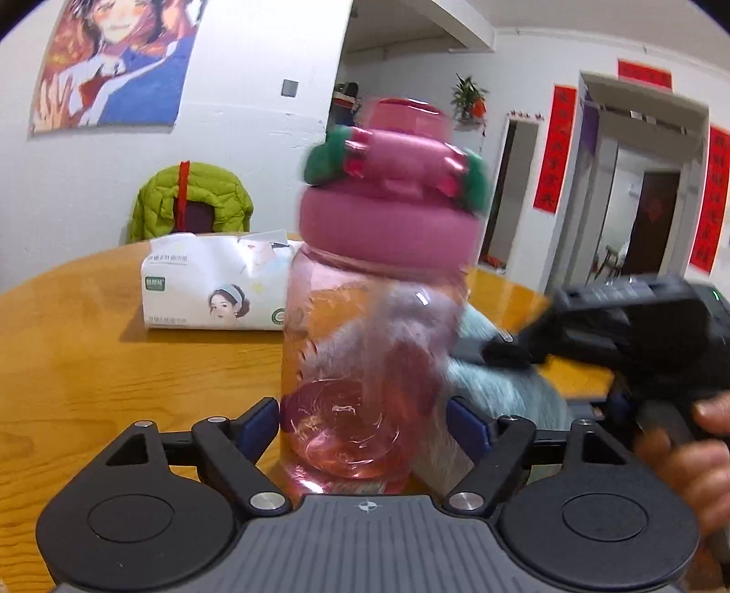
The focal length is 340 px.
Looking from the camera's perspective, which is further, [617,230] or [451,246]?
[617,230]

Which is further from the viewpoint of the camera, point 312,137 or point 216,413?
point 312,137

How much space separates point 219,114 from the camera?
125.3 cm

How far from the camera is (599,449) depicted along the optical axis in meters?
0.075

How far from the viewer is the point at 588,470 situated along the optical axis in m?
0.061

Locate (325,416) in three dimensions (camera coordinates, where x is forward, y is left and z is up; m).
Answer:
(0.122, 0.016, -0.036)

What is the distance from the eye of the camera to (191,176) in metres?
1.171

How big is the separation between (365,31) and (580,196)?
2.960 metres

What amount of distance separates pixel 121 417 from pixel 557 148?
300.2 cm

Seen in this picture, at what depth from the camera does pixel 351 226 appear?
0.098 m

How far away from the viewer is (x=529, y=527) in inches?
1.91

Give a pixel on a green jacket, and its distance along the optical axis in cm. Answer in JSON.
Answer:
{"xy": [193, 195], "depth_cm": 118.2}

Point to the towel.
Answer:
(498, 392)

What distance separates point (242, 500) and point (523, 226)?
115.84 inches

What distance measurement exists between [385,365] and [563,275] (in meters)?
3.860

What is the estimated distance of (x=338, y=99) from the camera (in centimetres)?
340.0

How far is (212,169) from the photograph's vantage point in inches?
48.54

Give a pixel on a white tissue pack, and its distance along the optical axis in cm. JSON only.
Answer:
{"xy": [214, 282], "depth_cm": 28.9}

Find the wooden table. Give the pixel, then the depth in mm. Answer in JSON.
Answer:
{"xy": [91, 356], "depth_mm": 225}

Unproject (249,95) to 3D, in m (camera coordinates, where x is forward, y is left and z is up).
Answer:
(1.304, 0.580, 1.088)

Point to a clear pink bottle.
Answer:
(370, 347)

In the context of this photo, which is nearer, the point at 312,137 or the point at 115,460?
the point at 115,460
